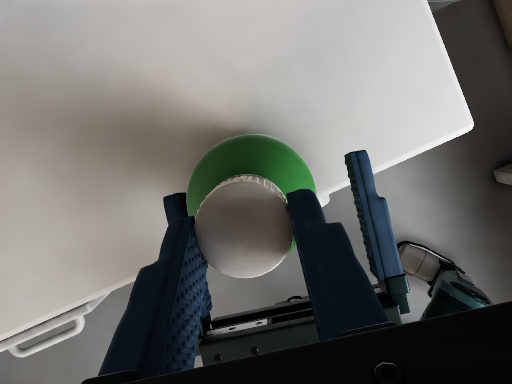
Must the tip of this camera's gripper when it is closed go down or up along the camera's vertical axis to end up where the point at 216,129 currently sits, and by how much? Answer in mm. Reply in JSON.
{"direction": "up", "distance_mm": 65}

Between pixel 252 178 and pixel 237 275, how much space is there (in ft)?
0.122

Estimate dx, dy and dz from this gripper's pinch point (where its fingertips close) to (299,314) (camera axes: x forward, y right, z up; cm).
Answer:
(8.2, 3.0, -6.0)

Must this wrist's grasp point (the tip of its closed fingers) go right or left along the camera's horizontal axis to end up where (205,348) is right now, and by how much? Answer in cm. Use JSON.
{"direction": "left", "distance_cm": 2.4}

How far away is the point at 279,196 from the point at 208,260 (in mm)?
35

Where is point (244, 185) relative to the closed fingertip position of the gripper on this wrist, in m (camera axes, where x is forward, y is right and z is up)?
(-0.014, 0.000, 0.015)

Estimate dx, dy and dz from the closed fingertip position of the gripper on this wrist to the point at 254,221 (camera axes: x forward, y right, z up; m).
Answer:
(-0.013, 0.003, 0.003)

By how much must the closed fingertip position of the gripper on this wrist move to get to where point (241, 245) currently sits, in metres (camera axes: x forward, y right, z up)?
(-0.011, -0.001, -0.006)

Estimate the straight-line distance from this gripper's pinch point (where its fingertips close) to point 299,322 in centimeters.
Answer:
9.0

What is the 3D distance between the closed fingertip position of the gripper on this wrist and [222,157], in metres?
0.045

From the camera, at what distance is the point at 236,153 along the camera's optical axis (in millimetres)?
183

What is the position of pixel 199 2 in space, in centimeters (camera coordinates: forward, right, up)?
(31.2, -4.5, 15.1)

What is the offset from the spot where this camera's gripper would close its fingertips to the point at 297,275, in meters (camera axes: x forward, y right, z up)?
(1.076, 0.134, -0.248)

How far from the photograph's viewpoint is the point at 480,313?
6.0 cm

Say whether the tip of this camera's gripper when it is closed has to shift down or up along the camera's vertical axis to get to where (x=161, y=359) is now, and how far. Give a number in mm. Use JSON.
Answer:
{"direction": "down", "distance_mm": 24}

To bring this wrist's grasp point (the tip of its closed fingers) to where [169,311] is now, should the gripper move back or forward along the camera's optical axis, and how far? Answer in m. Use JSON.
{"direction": "back", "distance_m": 0.052}

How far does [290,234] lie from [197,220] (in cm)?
3.4

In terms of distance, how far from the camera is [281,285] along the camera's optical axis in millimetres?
1235

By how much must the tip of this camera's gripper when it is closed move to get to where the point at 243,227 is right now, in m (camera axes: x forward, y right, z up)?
(-0.012, -0.001, 0.000)

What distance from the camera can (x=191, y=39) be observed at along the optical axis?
0.317m
